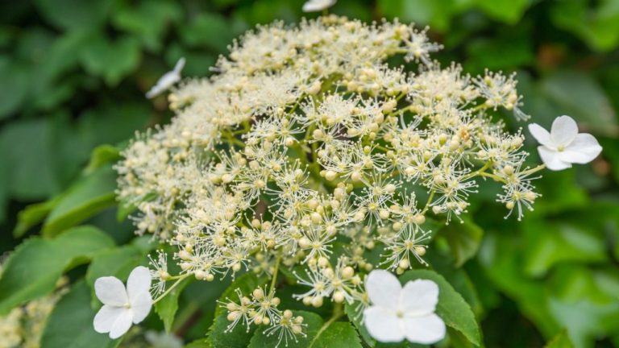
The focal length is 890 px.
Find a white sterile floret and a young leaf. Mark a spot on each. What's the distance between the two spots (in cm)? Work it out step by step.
White sterile floret: at (402, 309), depth ≈ 28.8 cm
Young leaf: at (450, 305), depth ≈ 31.7 cm
Offset across the image ≈ 2.0 cm
Depth offset = 31.7 - 28.8 = 2.9 cm
Distance = sqrt(offset across the image^2 + depth offset^2) = sqrt(2.0^2 + 2.9^2) = 3.5 cm
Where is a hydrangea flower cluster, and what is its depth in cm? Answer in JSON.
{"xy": [320, 160], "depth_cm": 32.5}
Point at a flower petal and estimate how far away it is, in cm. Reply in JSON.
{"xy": [581, 150], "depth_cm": 32.4}
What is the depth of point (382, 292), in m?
0.28
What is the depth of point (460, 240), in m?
0.38
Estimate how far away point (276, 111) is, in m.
0.34
